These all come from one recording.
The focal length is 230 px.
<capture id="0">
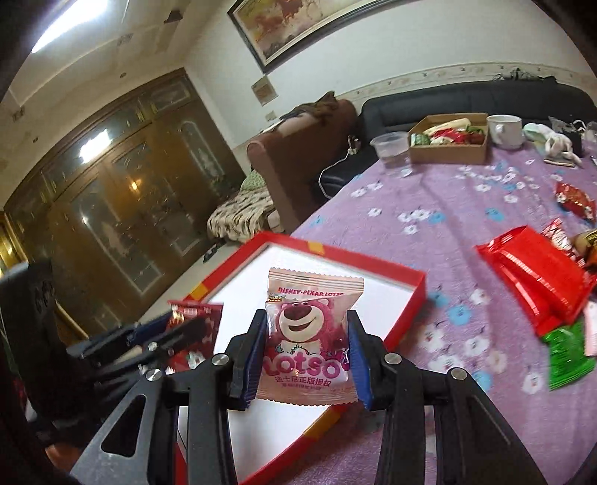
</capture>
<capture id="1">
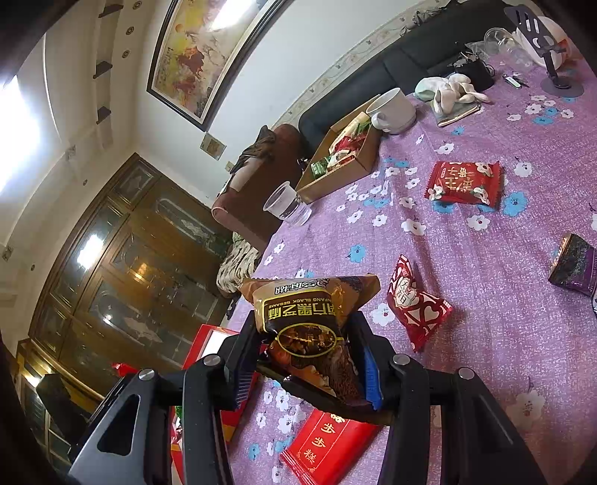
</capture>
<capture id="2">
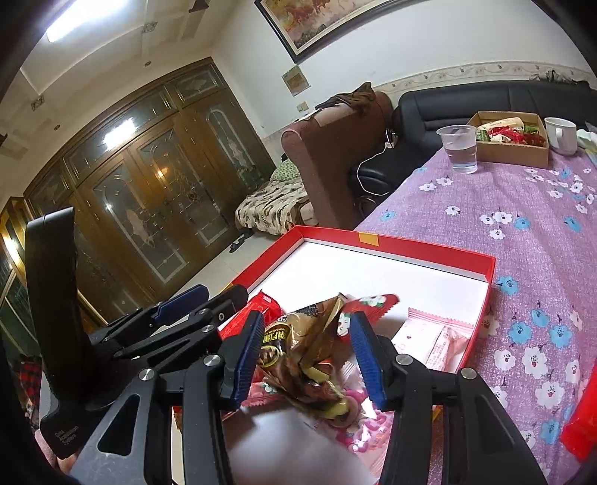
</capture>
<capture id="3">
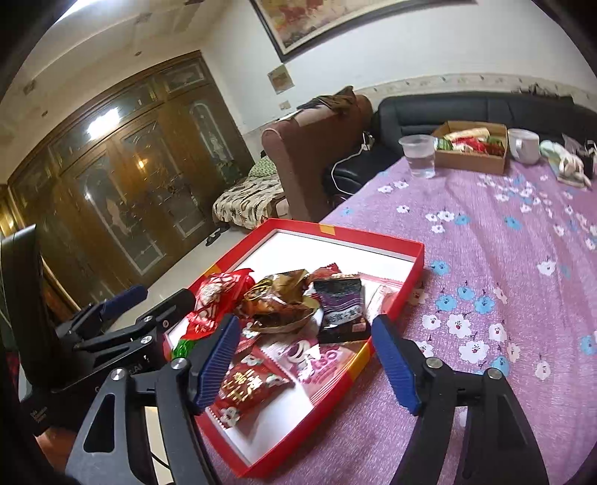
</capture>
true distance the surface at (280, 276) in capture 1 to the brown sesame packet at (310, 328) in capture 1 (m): 0.293
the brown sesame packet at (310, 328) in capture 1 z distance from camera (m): 0.091
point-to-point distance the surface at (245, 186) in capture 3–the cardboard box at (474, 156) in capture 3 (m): 2.399
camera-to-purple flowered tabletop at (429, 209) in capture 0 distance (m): 0.270
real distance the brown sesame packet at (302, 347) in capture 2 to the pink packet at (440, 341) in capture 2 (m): 0.088
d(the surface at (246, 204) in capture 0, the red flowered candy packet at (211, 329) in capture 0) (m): 2.151
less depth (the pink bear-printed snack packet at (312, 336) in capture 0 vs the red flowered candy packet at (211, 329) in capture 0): pink bear-printed snack packet
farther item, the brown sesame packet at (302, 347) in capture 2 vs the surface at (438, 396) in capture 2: brown sesame packet at (302, 347) in capture 2
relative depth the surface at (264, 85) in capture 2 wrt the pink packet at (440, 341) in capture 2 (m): 2.089
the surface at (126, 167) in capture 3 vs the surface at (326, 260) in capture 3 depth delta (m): 1.692
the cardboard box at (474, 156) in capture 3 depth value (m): 0.322
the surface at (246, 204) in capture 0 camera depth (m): 2.179
